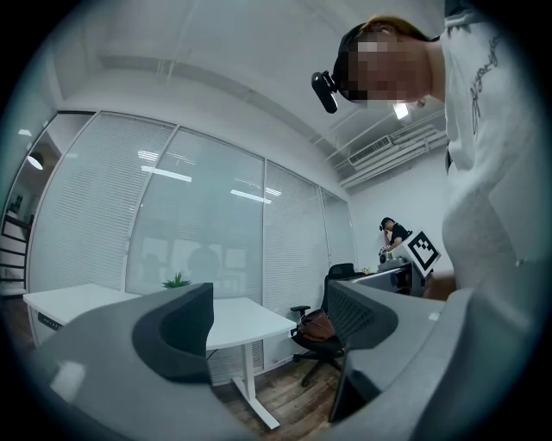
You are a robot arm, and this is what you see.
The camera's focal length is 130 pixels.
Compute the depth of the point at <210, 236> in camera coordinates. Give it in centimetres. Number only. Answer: 97.0
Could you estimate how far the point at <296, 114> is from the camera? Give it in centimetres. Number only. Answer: 182.6
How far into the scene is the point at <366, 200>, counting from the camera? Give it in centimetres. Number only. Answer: 254.0
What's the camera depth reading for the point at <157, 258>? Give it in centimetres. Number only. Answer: 69.3
